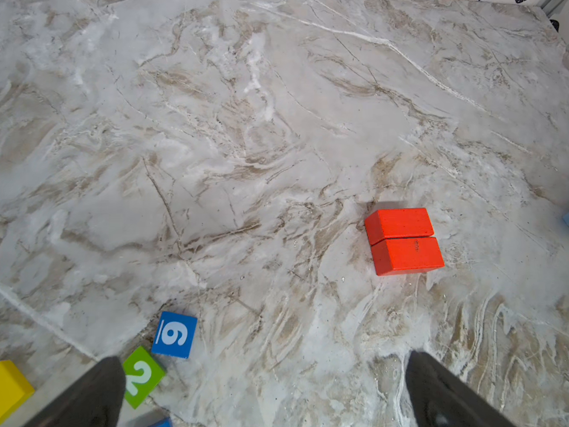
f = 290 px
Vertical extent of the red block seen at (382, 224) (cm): 3.0
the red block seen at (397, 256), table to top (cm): 3.0
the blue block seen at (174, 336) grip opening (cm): 3.0
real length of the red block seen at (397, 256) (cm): 6.7
